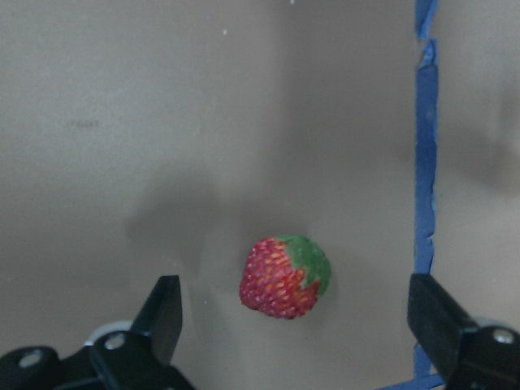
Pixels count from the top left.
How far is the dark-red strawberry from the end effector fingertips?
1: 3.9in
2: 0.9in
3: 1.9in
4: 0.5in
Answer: 2
